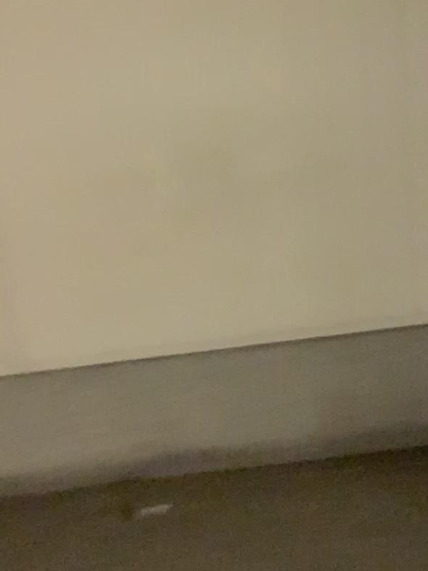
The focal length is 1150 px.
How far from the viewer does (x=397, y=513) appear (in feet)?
7.54

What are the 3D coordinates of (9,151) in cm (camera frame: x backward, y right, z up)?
(-221, -39, 26)

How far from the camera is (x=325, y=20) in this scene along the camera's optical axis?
6.92ft

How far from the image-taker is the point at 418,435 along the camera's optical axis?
8.15 feet

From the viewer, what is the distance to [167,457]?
249cm

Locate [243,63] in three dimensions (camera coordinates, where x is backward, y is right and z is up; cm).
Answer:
(-214, 6, 41)

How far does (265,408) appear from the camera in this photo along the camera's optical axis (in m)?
2.45

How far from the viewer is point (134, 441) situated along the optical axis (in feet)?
8.11

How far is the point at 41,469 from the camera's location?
250cm

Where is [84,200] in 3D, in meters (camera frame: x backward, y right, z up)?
(-2.25, -0.25, 0.17)

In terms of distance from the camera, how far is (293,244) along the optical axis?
2299 millimetres

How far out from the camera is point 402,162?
2.23m
